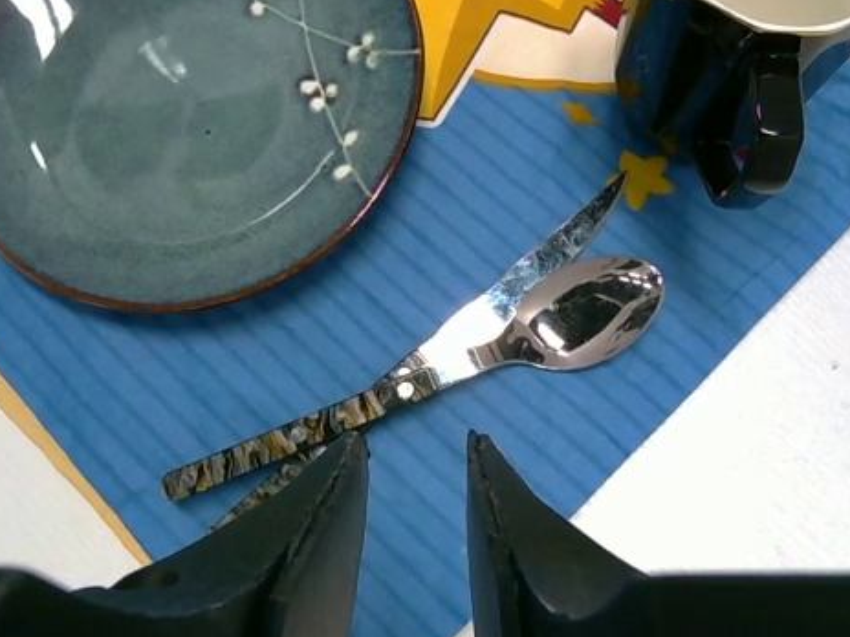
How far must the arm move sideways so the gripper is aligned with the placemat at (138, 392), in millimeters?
Left by 125 mm
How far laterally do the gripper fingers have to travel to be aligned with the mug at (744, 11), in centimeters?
Right by 9 cm
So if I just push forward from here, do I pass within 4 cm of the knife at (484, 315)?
No
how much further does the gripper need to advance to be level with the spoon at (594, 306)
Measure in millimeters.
About 119 mm
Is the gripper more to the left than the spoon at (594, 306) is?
Yes
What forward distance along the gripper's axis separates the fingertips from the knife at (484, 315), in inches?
About 5 in
